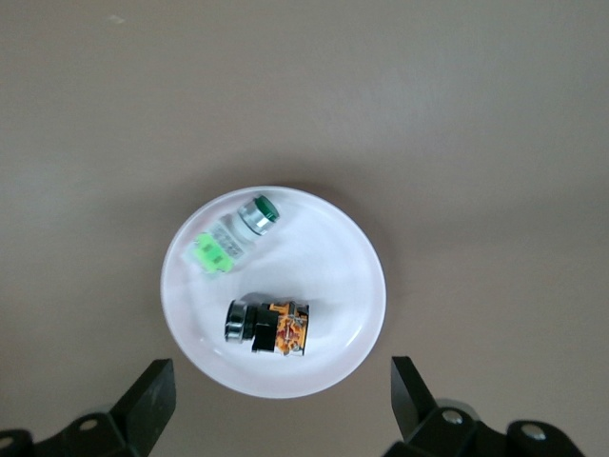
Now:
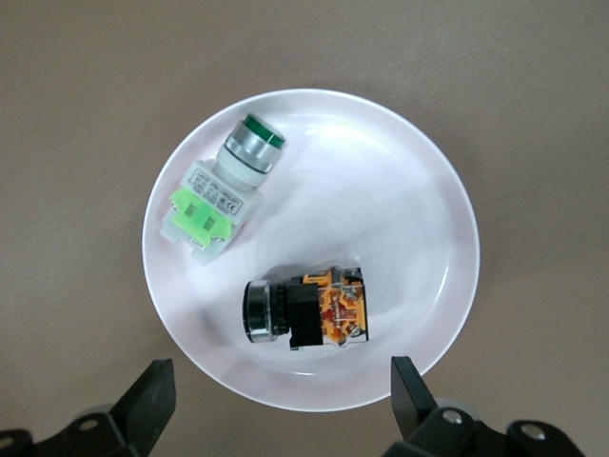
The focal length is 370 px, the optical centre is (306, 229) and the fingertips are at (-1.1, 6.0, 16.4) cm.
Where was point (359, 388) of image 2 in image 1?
[289, 386]
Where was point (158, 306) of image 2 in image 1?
[165, 302]
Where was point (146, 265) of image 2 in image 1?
[163, 272]
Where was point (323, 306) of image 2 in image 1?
[279, 327]
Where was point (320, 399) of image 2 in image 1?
[261, 388]
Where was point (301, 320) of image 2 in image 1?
[263, 334]
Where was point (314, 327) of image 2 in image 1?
[270, 340]
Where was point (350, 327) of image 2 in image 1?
[294, 344]
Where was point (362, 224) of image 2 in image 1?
[316, 278]
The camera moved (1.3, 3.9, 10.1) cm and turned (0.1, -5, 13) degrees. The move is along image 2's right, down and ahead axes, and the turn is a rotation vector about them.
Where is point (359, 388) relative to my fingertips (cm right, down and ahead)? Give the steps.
Match in image 1: (289, 386)
Lens distortion: small
Without the rotation = (289, 386) rotated by (-0.1, 5, -13) degrees = (357, 384)
Disparity in y = 384 - 388 = -4 px, too small to triangulate
Depth by eye ≈ 22.5 cm
Right of the camera = (x - centre x) × depth / focal length = (359 - 306) × 22.5 / 370 = 3.2 cm
Down from the camera = (y - centre y) × depth / focal length = (388 - 229) × 22.5 / 370 = 9.7 cm
From the fingertips = (right, down, depth) - fingertips = (3.2, 9.7, 22.5) - (-1.1, 6.0, 16.4) = (4.3, 3.7, 6.1) cm
If I closed now, would that point be between the fingertips? no
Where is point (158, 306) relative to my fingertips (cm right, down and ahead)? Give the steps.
Match in image 1: (165, 302)
Lens distortion: small
Without the rotation = (165, 302) rotated by (-0.1, 5, -13) degrees = (220, 326)
Disparity in x = 220 - 158 = 62 px
Pixels from centre = 220 - 306 = -86 px
Depth = (focal length × move right - pixels from centre × move ahead) / disparity = (370 × 1.3 - (-86) × 10.1) / 62 = (481 - (-868.6)) / 62 = 1349.6 / 62 = 21.8 cm
Right of the camera = (x - centre x) × depth / focal length = (158 - 306) × 21.8 / 370 = -8.7 cm
Down from the camera = (y - centre y) × depth / focal length = (306 - 229) × 21.8 / 370 = 4.5 cm
From the fingertips = (right, down, depth) - fingertips = (-8.7, 4.5, 21.8) - (-1.1, 6.0, 16.4) = (-7.6, -1.5, 5.4) cm
If I closed now, would that point be between the fingertips? no
